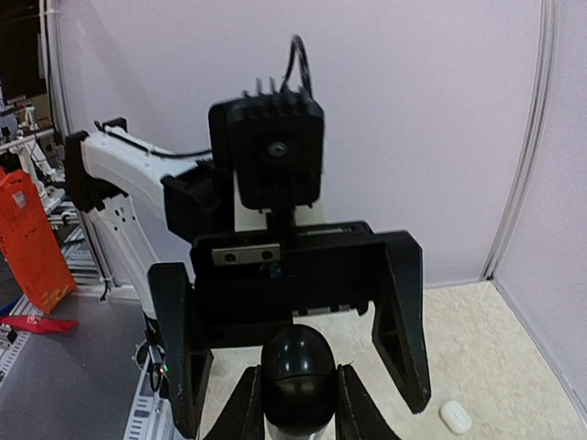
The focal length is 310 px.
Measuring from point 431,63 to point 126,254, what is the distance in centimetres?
62.0

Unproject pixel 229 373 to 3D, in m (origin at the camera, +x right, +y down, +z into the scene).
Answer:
(-0.119, 0.282, 0.516)

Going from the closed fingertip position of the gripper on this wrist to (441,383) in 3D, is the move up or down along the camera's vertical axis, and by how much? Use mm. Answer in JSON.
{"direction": "down", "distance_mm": 251}

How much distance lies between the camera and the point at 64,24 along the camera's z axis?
0.410m

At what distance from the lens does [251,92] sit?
20.45 inches

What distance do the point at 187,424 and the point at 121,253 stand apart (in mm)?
385

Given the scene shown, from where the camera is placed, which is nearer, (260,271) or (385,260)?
(385,260)

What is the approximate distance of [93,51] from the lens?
1.470 ft

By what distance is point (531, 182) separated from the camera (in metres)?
0.600

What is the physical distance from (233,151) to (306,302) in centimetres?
9.9

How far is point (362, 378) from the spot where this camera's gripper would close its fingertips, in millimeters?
491

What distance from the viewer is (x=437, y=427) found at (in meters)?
0.404

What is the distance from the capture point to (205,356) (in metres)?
0.154

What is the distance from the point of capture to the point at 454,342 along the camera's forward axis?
22.18 inches

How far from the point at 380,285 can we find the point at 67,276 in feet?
2.598

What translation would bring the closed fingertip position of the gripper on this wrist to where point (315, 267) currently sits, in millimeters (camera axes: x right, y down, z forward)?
(9, -28, 66)

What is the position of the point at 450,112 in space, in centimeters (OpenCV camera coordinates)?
(31.4, -21.5, 55.3)

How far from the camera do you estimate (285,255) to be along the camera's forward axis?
0.155m

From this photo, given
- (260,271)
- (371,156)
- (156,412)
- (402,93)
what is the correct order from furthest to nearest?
(371,156), (402,93), (156,412), (260,271)

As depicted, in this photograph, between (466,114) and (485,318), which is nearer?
(466,114)

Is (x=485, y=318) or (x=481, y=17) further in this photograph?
(x=485, y=318)

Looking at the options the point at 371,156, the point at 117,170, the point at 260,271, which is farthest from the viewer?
the point at 371,156

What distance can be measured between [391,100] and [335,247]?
0.476 metres

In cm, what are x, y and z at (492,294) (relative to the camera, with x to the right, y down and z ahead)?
(50.8, 19.4, 67.7)

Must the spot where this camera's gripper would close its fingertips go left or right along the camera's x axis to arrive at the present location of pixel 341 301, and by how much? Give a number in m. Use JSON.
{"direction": "right", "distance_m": 0.026}

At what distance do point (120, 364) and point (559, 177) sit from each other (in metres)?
0.991

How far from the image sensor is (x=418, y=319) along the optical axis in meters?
0.125
